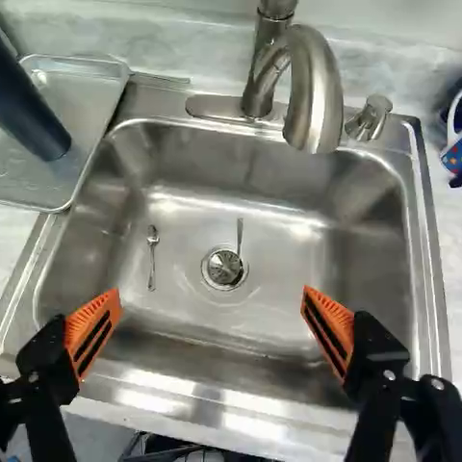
Of the metal tray and the slim metal utensil, the shallower in depth is the metal tray.
The nearer to the camera, of the small spoon and the faucet, is the faucet.
In the comparison between the metal soap pump and the drain, the closer to the camera is the metal soap pump.
Measured across, the metal soap pump comes to five centimetres.
